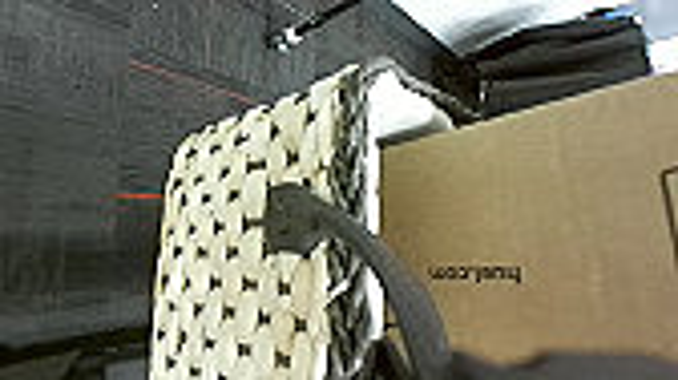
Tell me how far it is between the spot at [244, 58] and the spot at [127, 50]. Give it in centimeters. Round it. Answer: My estimate is 27 cm.
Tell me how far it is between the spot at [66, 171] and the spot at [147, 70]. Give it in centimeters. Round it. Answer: My estimate is 24 cm.
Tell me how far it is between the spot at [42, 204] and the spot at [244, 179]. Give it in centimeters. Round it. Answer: My estimate is 51 cm.
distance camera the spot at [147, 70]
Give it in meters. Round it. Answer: Looks like 0.70 m.
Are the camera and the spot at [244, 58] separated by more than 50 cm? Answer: yes
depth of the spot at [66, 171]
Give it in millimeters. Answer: I'd say 588 mm.
